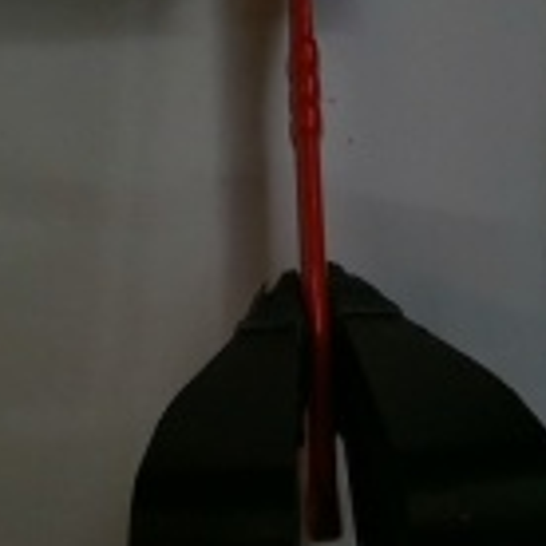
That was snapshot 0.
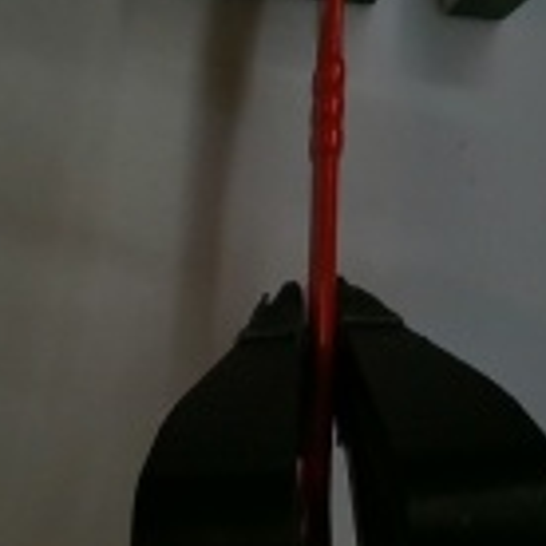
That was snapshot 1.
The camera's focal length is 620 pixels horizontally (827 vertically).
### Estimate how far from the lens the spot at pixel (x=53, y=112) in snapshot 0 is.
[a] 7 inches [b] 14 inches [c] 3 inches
[a]

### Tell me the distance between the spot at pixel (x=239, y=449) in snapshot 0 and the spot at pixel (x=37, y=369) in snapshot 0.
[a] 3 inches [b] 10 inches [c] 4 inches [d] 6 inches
[c]

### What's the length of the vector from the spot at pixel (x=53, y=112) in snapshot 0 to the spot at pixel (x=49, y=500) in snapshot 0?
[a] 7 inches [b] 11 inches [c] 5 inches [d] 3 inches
[d]

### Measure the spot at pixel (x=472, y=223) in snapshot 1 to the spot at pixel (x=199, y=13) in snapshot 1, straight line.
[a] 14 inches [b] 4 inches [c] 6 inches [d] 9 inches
[b]

